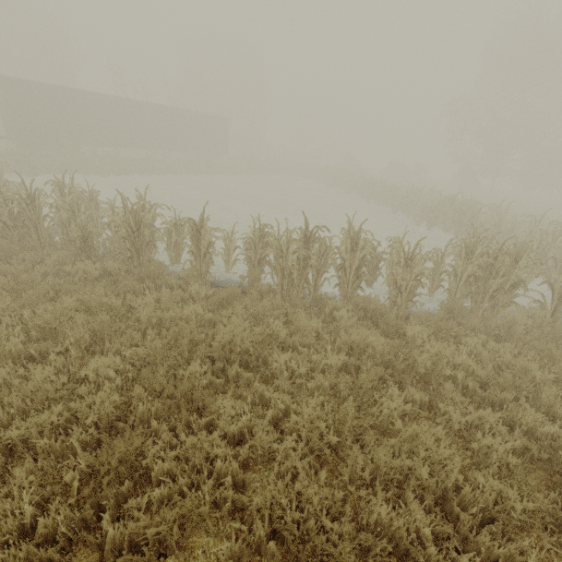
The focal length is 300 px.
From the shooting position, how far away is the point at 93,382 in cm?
387

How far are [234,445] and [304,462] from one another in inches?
34.9

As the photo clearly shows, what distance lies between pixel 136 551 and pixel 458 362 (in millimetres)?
4659

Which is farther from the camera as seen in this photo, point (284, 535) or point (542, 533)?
point (542, 533)

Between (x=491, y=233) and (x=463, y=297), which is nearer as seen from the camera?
(x=463, y=297)

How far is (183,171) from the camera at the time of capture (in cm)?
2742

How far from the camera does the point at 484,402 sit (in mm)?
4419

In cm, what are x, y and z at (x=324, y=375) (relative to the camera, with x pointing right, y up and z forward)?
(70, -152, 475)

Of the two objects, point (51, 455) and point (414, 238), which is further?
point (414, 238)

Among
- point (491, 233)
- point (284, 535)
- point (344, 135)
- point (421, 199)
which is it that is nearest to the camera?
point (284, 535)

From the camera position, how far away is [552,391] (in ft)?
14.7

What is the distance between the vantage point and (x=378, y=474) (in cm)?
310

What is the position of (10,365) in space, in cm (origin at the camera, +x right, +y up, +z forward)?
(-323, -102, 357)

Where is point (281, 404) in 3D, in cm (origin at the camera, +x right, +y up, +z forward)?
(0, -155, 370)

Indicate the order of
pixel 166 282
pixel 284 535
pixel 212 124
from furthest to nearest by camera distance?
pixel 212 124 → pixel 166 282 → pixel 284 535

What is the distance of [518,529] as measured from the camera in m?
2.95

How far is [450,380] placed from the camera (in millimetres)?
4405

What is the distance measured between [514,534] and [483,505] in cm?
53

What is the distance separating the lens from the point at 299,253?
627 centimetres

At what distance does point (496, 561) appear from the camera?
269 centimetres

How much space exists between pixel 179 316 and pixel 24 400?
2.29 meters
